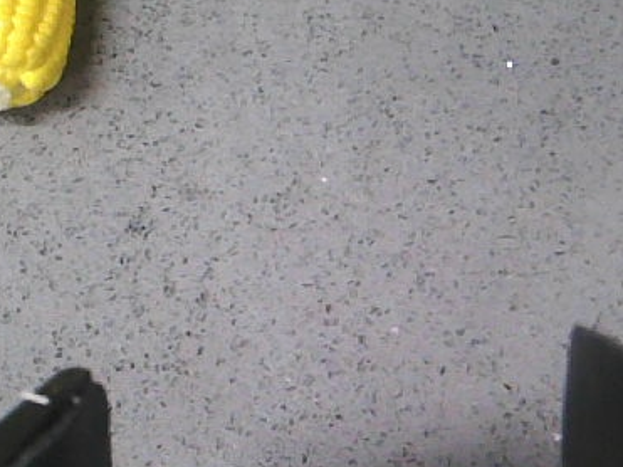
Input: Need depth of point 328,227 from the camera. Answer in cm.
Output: roughly 28.3 cm
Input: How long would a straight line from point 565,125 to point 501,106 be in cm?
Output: roughly 2.4 cm
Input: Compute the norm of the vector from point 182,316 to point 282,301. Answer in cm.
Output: roughly 3.3 cm
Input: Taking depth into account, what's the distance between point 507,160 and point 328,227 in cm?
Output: roughly 7.0 cm
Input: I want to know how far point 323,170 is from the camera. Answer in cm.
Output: roughly 29.4 cm
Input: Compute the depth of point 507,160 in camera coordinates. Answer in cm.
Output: roughly 29.5 cm
